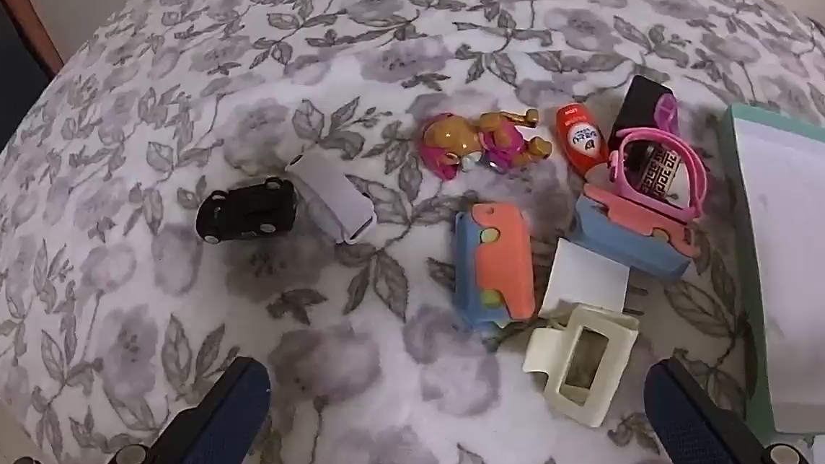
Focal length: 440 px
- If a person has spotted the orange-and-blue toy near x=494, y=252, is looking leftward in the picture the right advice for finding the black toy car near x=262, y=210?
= yes
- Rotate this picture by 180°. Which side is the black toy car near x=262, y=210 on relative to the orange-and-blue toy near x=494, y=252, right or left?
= right
